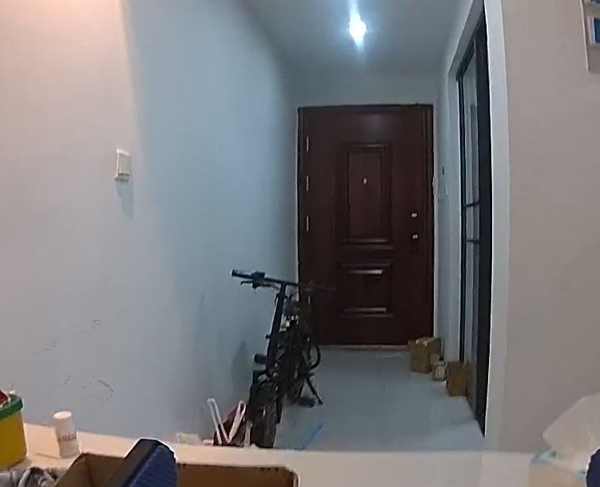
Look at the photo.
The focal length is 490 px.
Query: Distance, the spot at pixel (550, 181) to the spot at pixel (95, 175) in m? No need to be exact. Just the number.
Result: 1.5
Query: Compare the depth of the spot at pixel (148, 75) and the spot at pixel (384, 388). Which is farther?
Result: spot at pixel (384, 388)
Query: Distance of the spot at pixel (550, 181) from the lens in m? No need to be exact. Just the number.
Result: 1.5
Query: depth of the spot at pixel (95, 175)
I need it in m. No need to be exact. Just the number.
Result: 1.4
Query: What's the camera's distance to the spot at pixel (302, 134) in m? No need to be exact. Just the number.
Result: 4.4
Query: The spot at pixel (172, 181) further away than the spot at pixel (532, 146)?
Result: yes
